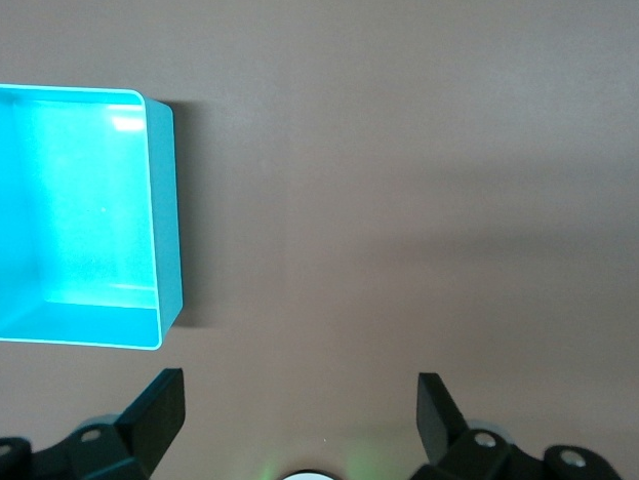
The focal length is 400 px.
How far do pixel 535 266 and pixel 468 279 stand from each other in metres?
0.100

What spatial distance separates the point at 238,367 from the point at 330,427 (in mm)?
185

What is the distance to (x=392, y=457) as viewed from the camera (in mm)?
671

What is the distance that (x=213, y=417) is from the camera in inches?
26.21

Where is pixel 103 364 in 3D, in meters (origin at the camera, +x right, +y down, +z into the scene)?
(-0.354, 0.204, 0.649)

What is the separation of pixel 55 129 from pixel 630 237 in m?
0.826

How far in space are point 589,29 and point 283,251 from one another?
19.35 inches

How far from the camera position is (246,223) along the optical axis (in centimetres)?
57.7

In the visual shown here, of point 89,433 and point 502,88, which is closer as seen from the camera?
point 89,433

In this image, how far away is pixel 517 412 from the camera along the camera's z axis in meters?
0.638

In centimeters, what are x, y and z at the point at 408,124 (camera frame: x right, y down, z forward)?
(12.0, -15.5, 53.2)

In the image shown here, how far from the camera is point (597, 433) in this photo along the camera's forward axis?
0.641m

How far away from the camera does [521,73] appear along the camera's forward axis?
1.671ft

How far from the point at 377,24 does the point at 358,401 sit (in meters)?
0.557

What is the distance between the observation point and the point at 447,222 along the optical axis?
0.563m

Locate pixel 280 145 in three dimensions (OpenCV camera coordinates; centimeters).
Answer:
(-5.3, -13.0, 54.7)

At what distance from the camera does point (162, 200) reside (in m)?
0.521

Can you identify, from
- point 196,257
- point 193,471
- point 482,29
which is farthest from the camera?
point 193,471

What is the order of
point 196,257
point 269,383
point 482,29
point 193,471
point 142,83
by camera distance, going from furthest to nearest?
1. point 193,471
2. point 269,383
3. point 196,257
4. point 142,83
5. point 482,29

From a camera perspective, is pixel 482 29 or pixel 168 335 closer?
pixel 482 29

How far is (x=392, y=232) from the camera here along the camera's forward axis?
22.46 inches

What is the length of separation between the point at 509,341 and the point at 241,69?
1.823 ft
